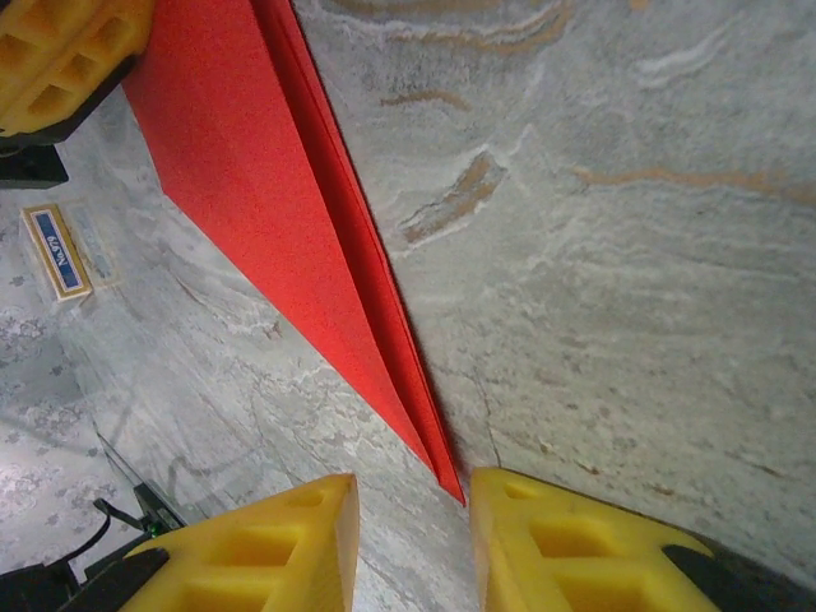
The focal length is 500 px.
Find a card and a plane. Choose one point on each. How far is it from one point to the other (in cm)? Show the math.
Card: pixel (58, 249), depth ≈ 30.9 cm
Plane: pixel (255, 166), depth ≈ 11.3 cm
Gap across the image ≈ 18.6 cm
Depth gap = 30.9 - 11.3 = 19.6 cm
Distance = √(gap across the image² + depth gap²) = √(18.6² + 19.6²) = 27.0 cm
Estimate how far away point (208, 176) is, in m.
0.134
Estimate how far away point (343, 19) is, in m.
0.081
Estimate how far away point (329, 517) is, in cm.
7.3
